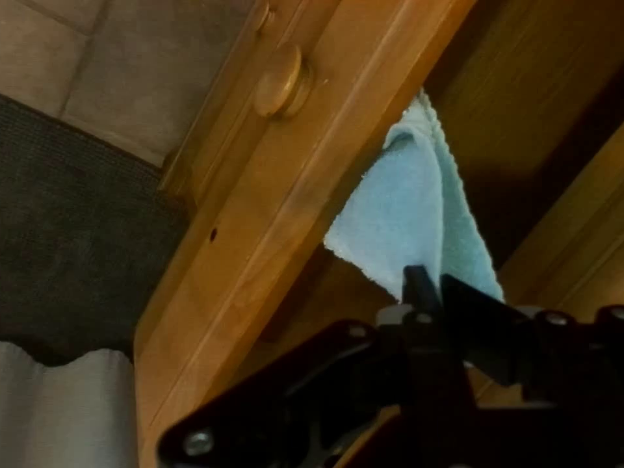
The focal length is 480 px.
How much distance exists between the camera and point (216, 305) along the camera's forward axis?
11.56 inches

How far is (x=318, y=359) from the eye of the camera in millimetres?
109

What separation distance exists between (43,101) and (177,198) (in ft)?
0.876

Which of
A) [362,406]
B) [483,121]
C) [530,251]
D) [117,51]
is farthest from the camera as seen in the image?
[117,51]

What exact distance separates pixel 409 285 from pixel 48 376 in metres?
1.104

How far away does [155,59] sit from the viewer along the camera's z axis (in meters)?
0.861

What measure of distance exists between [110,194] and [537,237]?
33.57 inches

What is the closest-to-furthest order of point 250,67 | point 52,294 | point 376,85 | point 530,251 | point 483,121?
1. point 376,85
2. point 530,251
3. point 483,121
4. point 250,67
5. point 52,294

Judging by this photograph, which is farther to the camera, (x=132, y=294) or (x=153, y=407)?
(x=132, y=294)

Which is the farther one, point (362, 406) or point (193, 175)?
point (193, 175)

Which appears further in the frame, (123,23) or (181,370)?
(123,23)

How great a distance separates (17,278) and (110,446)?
0.377 metres

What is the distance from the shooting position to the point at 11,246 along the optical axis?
951 mm

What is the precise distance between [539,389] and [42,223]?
1.020 m

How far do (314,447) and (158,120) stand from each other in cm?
89.8

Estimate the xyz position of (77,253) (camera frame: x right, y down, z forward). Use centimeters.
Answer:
(-47.1, 4.0, 99.9)

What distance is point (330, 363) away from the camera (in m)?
0.107

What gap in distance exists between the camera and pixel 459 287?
0.148 meters

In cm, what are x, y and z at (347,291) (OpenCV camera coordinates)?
(3.7, 5.9, 48.6)

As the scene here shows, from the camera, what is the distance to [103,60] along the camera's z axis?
2.759 feet

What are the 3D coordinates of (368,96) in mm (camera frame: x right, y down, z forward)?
(27, -67, 230)

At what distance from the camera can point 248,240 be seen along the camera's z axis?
282mm

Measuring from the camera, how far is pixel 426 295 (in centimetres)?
14.3
